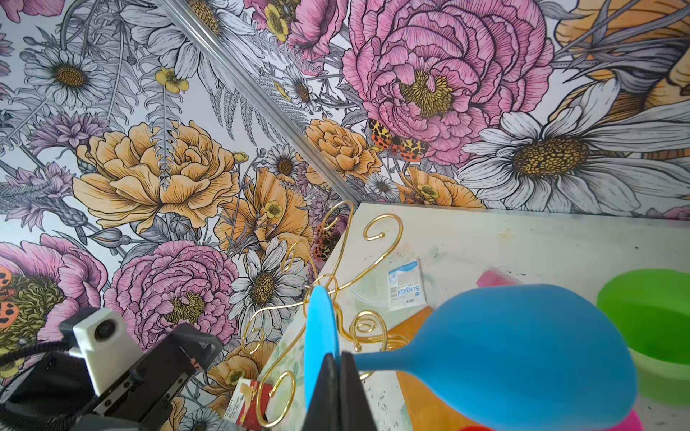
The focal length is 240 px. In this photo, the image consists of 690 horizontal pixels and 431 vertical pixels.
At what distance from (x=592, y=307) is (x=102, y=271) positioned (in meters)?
0.856

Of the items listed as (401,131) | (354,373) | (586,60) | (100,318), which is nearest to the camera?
(354,373)

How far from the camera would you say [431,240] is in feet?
2.056

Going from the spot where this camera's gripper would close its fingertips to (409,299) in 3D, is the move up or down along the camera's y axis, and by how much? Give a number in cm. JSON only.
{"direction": "down", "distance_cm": 11.2}

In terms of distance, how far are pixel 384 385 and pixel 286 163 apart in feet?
2.171

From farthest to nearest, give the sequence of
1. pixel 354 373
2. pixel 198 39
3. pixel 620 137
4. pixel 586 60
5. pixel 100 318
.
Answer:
pixel 198 39, pixel 620 137, pixel 586 60, pixel 100 318, pixel 354 373

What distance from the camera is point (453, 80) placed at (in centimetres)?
39.5

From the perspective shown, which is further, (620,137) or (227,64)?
(227,64)

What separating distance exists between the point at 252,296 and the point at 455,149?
2.316ft

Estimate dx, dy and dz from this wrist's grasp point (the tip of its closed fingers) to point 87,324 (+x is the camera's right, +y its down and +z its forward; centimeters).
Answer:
(-26.3, 4.5, 15.7)

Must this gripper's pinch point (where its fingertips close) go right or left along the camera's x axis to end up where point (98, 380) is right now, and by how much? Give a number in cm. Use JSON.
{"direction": "left", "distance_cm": 25.6}

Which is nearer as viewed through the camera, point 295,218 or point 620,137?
point 620,137

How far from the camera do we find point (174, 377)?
12.30 inches

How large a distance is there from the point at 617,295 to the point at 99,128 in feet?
3.097

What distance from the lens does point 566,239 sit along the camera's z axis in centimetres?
43.4

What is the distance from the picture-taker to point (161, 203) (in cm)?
64.4

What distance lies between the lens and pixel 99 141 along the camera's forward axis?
0.568 meters

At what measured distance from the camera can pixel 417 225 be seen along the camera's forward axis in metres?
0.686

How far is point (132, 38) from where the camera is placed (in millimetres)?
581

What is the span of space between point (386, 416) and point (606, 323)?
1.501ft

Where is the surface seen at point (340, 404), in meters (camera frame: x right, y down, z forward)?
(0.001, 0.049, 0.070)

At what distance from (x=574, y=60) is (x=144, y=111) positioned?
0.838 m

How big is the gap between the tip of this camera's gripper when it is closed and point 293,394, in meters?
0.662

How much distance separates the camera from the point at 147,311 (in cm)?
64.6

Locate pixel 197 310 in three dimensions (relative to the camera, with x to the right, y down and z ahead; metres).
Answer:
(-0.415, 0.234, 0.711)

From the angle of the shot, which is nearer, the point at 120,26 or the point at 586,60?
the point at 586,60

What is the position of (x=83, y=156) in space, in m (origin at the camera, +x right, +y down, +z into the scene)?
(-0.587, -0.150, 0.556)
